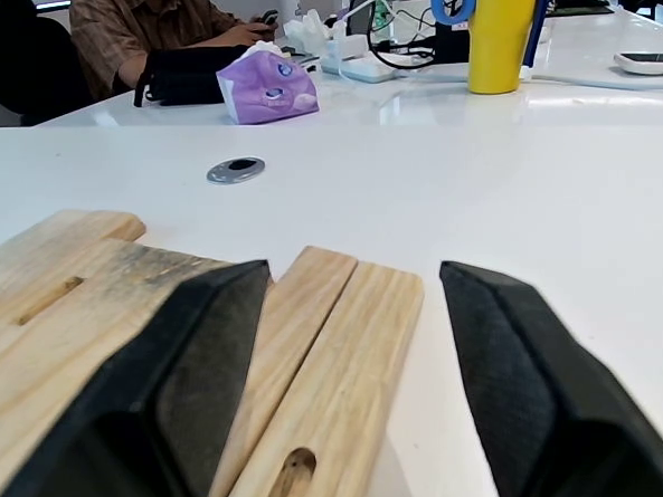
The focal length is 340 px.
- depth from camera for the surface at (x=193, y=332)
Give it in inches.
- 2.5 inches
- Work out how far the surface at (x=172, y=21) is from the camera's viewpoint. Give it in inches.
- 44.4 inches
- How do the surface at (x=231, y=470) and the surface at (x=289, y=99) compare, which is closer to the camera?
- the surface at (x=231, y=470)
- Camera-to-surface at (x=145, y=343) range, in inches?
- 2.4 inches
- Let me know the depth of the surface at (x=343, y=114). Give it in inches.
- 19.0 inches
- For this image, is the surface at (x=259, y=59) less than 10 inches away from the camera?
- no
